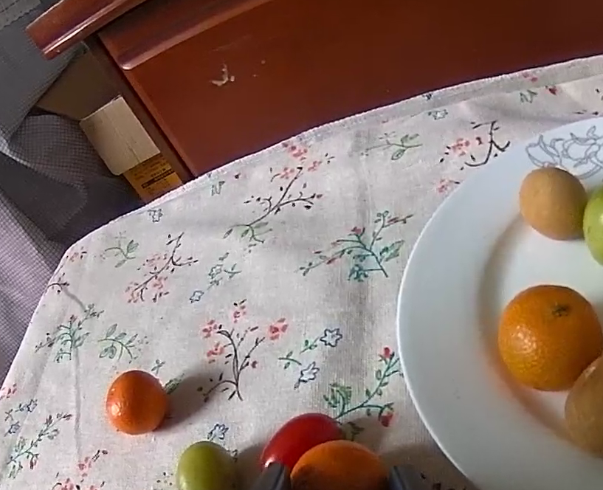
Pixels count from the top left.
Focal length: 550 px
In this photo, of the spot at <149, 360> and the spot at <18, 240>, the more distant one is the spot at <18, 240>.
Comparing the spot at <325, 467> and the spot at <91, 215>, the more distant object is the spot at <91, 215>.
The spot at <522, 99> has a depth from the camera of 29.0 cm.
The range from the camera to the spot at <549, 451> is 14.4 cm.
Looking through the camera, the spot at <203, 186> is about 37.6 cm away.
